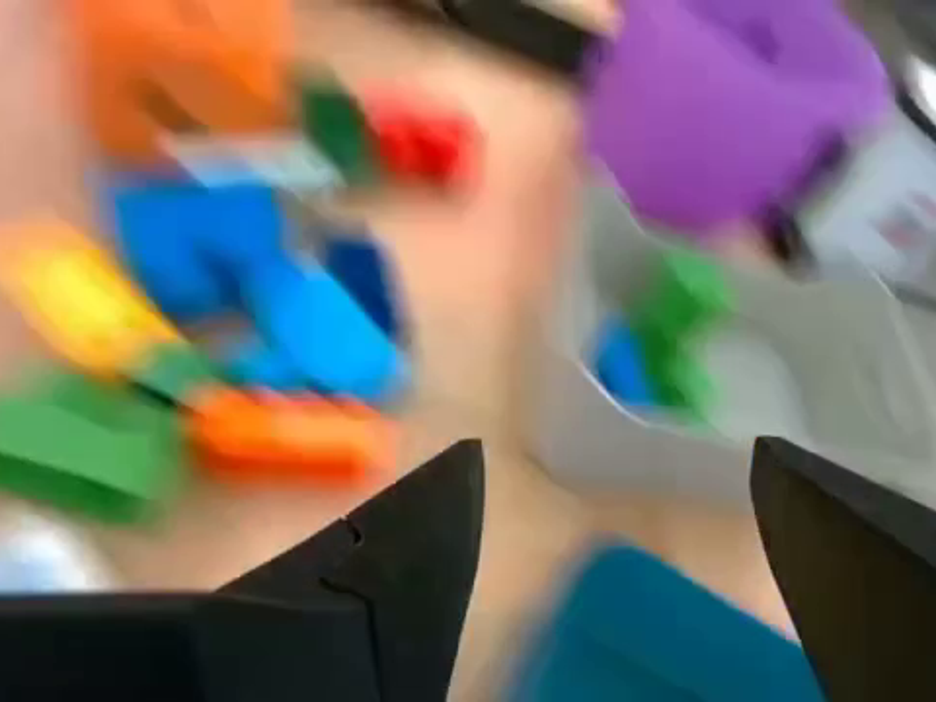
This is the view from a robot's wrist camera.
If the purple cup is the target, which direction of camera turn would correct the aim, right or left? right
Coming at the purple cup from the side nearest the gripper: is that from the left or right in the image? left
